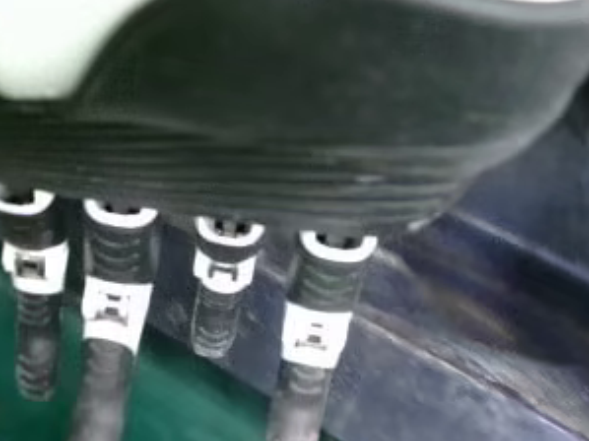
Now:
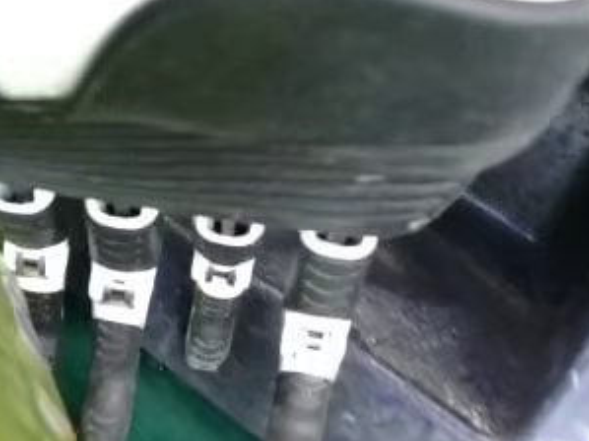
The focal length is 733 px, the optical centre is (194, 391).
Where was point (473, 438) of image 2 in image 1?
out of view
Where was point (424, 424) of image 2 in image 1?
out of view
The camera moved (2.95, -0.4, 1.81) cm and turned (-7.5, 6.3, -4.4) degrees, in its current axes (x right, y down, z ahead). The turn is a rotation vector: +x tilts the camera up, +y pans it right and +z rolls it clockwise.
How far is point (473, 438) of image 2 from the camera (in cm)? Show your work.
In image 1: out of view, so can't triangulate
Depth: about 17.5 cm
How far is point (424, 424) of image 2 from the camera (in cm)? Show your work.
In image 1: out of view, so can't triangulate
Depth: about 17.9 cm
